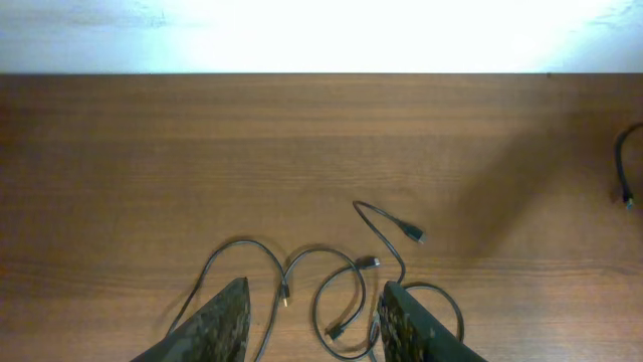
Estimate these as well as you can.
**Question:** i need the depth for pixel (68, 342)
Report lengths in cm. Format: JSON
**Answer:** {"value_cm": 48.1}

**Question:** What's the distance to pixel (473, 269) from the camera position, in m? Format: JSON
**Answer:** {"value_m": 0.546}

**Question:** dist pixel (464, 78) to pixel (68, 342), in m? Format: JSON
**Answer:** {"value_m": 0.848}

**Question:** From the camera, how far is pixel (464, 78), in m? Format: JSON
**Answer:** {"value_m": 0.692}

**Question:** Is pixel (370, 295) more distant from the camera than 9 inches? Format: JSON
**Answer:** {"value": true}

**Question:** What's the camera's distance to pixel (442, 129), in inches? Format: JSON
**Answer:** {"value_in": 25.4}

